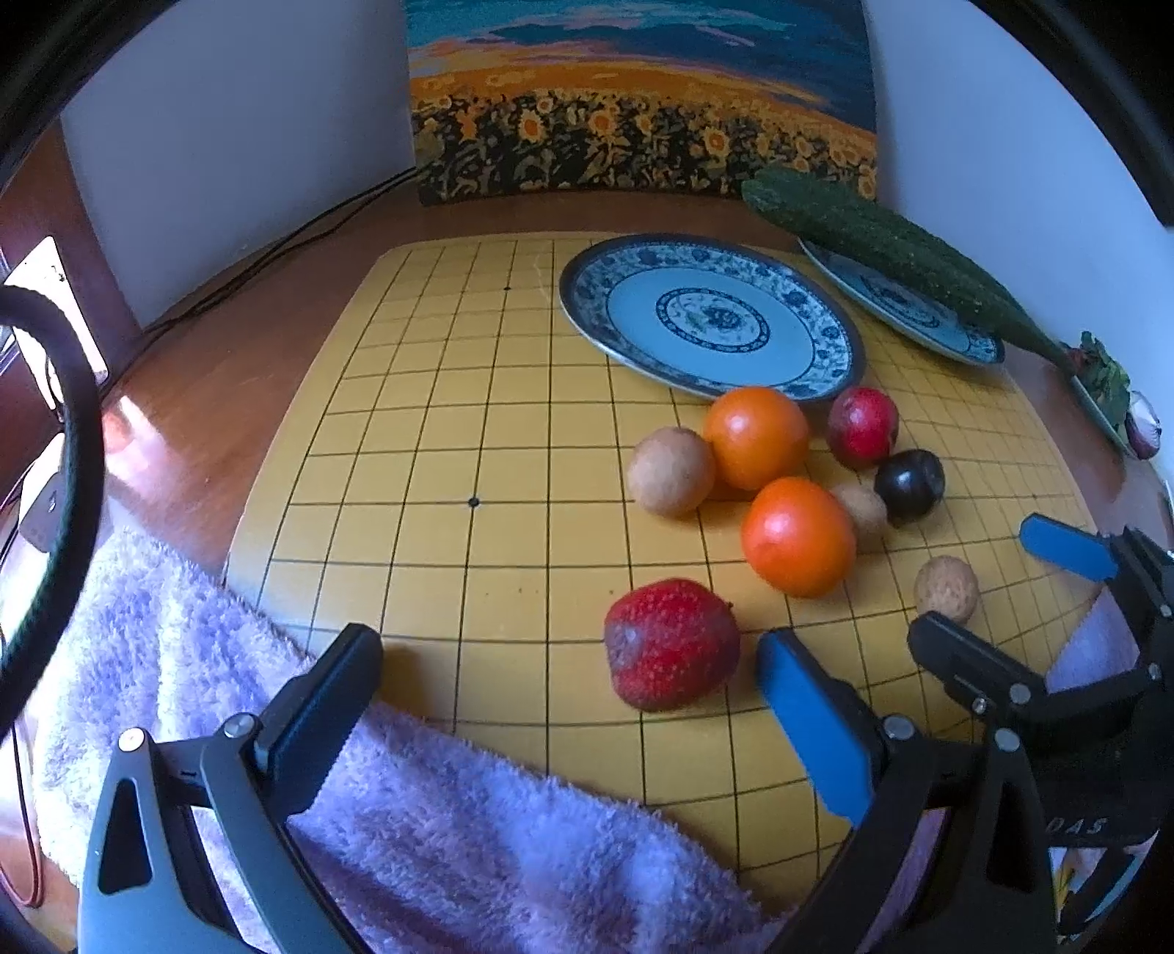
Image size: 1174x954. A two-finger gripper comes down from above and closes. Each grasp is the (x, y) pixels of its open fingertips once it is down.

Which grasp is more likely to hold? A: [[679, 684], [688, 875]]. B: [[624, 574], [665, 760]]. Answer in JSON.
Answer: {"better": "B", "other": "finger_hits_object"}

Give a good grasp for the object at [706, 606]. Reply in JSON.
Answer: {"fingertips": [[577, 597], [744, 718]]}

